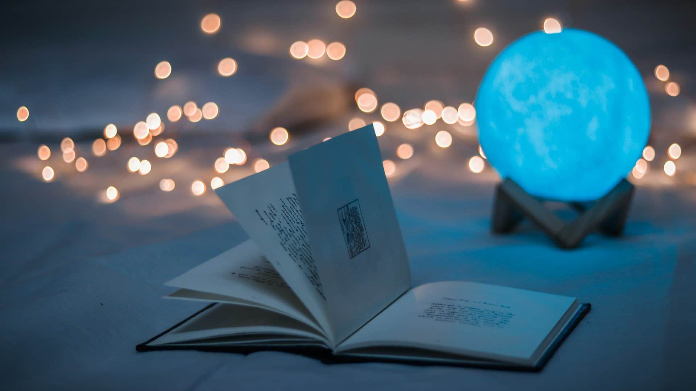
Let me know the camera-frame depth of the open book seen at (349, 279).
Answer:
about 0.521 m
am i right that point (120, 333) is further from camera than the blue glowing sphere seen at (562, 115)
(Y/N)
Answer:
N
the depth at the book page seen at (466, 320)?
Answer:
about 0.508 m
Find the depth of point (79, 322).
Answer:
about 0.557 m
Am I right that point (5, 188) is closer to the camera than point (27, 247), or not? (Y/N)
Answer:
N
